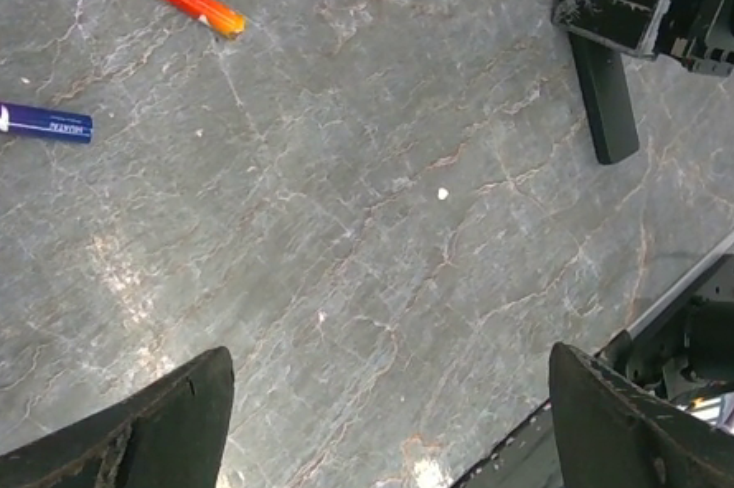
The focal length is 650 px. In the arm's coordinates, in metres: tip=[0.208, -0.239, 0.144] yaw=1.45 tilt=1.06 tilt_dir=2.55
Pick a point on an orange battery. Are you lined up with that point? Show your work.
Orange battery: at (220, 18)
Going straight down, the gripper lands at: (170, 332)
Offset right in the image ~ 0.014 m
Offset up in the image ~ 0.125 m
Image right, in the arm's axes = (cos(yaw), sin(yaw)) = (cos(1.45), sin(1.45)) = (0.121, 0.993)
Image up, in the arm's axes = (-sin(yaw), cos(yaw)) = (-0.993, 0.121)
Move = offset right * image right + offset up * image up = 0.014 * (0.121, 0.993) + 0.125 * (-0.993, 0.121) = (-0.122, 0.029) m
Goal = tip + move = (0.208, -0.239) + (-0.122, 0.029) = (0.086, -0.210) m
Length of the move = sqrt((-0.122)**2 + 0.029**2) = 0.125 m
Lined up (within 0.02 m)? 0.125 >= 0.02, so no
